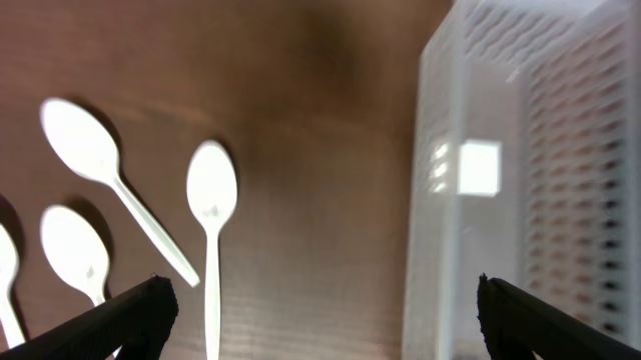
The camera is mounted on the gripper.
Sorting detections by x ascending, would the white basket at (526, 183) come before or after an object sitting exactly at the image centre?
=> After
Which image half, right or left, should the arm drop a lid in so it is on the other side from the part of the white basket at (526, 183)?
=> Left
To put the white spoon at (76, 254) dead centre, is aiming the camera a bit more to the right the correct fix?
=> No
